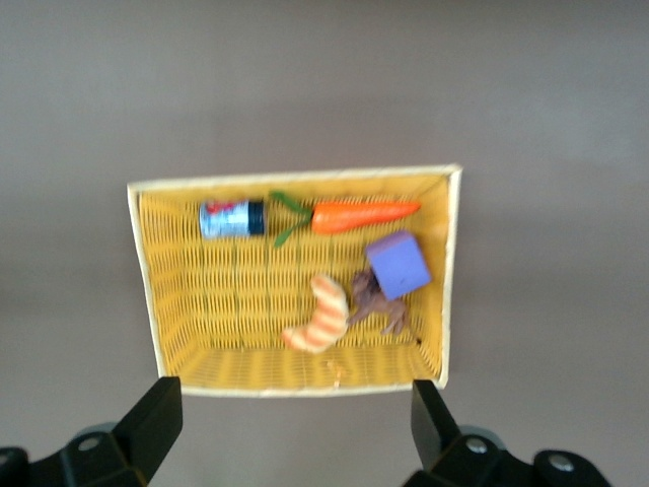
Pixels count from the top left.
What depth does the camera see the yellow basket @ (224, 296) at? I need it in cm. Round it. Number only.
56
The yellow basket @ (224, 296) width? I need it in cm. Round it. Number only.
38
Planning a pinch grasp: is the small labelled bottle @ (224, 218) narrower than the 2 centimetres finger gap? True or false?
false
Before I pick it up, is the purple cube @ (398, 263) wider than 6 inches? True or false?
false
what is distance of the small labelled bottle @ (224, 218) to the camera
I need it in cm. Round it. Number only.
48
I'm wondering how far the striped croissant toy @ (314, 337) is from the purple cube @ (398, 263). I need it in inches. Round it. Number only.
6
